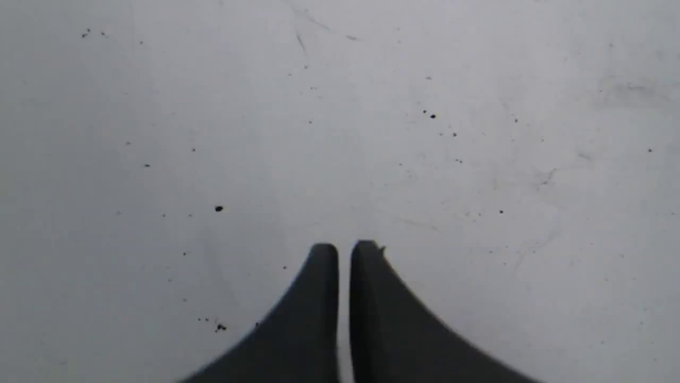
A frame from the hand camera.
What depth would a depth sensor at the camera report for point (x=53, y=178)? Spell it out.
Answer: Eighteen centimetres.
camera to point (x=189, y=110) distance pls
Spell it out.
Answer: Seventeen centimetres.
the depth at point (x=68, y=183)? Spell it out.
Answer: Eighteen centimetres.
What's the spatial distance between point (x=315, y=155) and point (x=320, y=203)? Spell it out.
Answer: Two centimetres.
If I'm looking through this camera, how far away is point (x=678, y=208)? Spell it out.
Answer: Eighteen centimetres.
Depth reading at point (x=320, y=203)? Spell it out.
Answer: Eighteen centimetres.
